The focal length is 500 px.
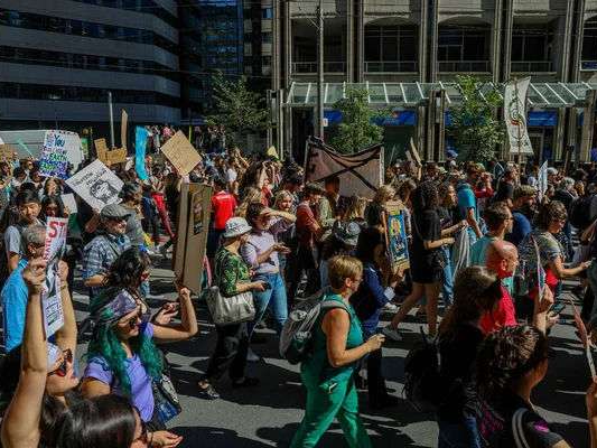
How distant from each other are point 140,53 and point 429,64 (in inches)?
1356

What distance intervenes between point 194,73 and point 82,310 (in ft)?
200

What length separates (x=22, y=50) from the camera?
47476 millimetres

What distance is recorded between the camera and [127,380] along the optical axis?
110 inches

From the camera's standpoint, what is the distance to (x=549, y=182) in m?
11.9

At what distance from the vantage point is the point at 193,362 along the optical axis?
555 cm

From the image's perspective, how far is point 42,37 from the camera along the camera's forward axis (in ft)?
159

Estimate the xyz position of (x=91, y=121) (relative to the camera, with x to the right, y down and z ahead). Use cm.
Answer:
(-2135, -1057, 5193)

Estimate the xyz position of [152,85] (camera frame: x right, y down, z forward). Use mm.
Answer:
(-15718, -14953, 54266)

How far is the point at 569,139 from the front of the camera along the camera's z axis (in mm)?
28045

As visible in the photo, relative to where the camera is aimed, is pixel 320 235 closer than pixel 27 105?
Yes

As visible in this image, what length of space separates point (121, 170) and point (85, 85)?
43.6 meters

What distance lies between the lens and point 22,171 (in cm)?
1113

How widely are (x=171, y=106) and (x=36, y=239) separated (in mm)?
59357

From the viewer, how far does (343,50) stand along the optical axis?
102 feet

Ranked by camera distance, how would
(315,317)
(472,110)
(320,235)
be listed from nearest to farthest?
(315,317), (320,235), (472,110)

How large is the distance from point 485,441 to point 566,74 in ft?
108

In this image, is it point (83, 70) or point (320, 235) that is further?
point (83, 70)

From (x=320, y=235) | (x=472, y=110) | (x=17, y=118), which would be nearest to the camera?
(x=320, y=235)

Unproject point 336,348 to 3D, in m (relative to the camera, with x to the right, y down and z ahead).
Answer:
(0.24, 0.78, 3.10)

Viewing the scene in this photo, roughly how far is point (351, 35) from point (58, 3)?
3310cm

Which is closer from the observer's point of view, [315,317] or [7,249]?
[315,317]

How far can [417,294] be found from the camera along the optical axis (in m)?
5.74
